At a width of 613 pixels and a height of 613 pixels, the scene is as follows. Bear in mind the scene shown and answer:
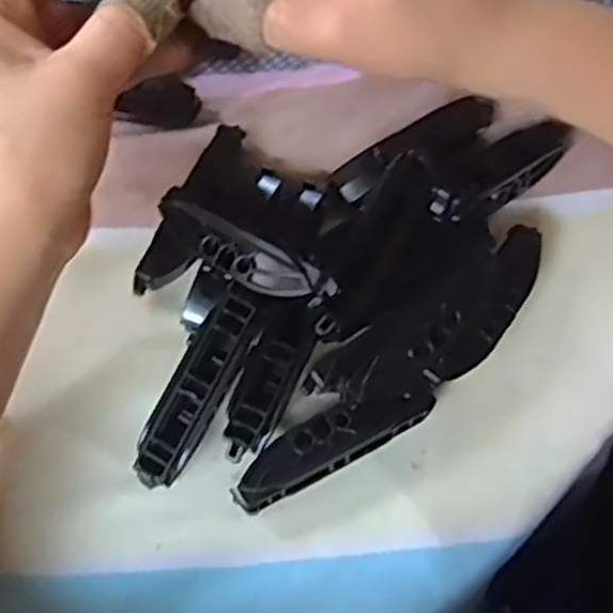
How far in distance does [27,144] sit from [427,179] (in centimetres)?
14.8

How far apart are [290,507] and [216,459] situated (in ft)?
0.109

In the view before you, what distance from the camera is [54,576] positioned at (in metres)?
0.287

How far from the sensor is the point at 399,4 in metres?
0.268

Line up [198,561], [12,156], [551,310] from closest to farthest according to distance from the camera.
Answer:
[12,156]
[198,561]
[551,310]

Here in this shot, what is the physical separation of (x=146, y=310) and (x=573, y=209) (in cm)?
18.4

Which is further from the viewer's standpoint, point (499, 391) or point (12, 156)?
point (499, 391)

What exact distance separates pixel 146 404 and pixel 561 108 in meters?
0.196

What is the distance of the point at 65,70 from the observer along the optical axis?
0.791 feet

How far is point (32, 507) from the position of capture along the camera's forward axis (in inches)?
11.57

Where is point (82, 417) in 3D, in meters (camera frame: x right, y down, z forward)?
(-0.086, 0.043, 0.303)

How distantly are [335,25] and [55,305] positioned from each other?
0.496 feet

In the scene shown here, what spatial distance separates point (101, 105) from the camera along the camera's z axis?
0.247 meters

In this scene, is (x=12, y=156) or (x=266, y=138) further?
(x=266, y=138)

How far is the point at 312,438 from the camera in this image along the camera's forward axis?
292mm

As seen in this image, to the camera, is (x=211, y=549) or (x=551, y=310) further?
(x=551, y=310)

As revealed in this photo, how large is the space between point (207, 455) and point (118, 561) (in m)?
0.050

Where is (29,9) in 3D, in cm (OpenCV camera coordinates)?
(-9.2, -9.8, 25.9)

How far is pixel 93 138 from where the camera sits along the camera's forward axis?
24.8 cm

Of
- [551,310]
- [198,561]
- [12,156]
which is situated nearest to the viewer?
[12,156]

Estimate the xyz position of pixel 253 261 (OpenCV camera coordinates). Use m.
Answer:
(-0.020, -0.016, 0.287)

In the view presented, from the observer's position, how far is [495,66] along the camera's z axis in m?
0.287

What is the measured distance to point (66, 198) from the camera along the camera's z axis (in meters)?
0.249
